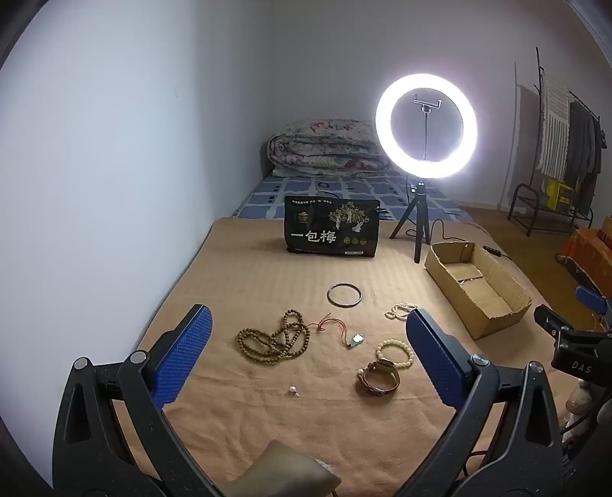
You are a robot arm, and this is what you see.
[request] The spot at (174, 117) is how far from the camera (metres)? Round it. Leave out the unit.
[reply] 0.45
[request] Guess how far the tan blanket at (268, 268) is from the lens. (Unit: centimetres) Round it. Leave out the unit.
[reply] 56
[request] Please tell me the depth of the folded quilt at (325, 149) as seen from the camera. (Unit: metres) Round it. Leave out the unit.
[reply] 1.24
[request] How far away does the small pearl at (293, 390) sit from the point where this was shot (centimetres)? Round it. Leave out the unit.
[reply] 29
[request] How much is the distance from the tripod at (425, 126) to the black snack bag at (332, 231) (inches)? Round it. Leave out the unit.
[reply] 14
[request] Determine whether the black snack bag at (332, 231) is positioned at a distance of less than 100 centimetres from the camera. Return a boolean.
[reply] True
